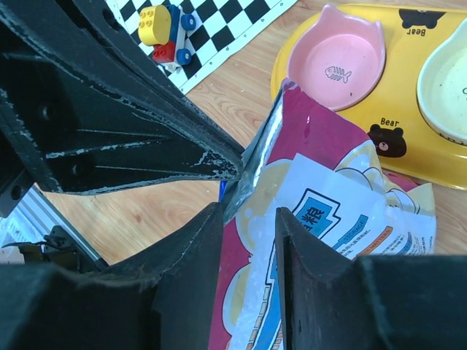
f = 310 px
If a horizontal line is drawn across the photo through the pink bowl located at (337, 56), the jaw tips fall below it.
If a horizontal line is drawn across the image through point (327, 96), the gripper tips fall below it.
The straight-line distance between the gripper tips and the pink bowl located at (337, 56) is 0.351 meters.
